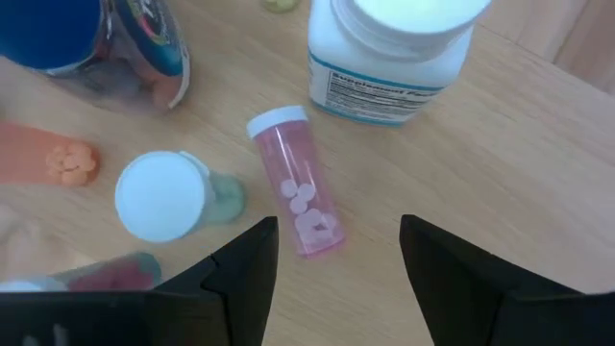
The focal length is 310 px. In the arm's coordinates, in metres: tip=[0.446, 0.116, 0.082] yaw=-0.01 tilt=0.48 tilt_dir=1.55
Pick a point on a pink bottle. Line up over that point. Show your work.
Pink bottle: at (296, 196)
Going straight down, the gripper lands at: (333, 227)
Offset right in the image: about -0.016 m
Offset up in the image: about 0.013 m
Image right, in the arm's axes = (cos(yaw), sin(yaw)) = (cos(-0.01), sin(-0.01)) = (1.000, -0.010)
Image up, in the arm's axes = (-sin(yaw), cos(yaw)) = (0.010, 1.000)
Move = offset right * image right + offset up * image up = -0.016 * (1.000, -0.010) + 0.013 * (0.010, 1.000) = (-0.016, 0.013) m
New position = tip + move = (0.446, 0.116) + (-0.016, 0.013) = (0.430, 0.129) m
Length of the move = sqrt((-0.016)^2 + 0.013^2) = 0.021 m
Already lined up (within 0.02 m)? 0.021 >= 0.02, so no
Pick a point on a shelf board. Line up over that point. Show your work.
Shelf board: at (500, 144)
Going straight down, the gripper lands at: (333, 227)
Offset right in the image: about 0.083 m
Offset up in the image: about 0.039 m
Image right, in the arm's axes = (cos(yaw), sin(yaw)) = (cos(-0.01), sin(-0.01)) = (1.000, -0.010)
Image up, in the arm's axes = (-sin(yaw), cos(yaw)) = (0.010, 1.000)
Move = offset right * image right + offset up * image up = 0.083 * (1.000, -0.010) + 0.039 * (0.010, 1.000) = (0.083, 0.038) m
New position = tip + move = (0.446, 0.116) + (0.083, 0.038) = (0.529, 0.154) m
Length of the move = sqrt(0.083^2 + 0.038^2) = 0.091 m
Already lined up (within 0.02 m)? 0.091 >= 0.02, so no
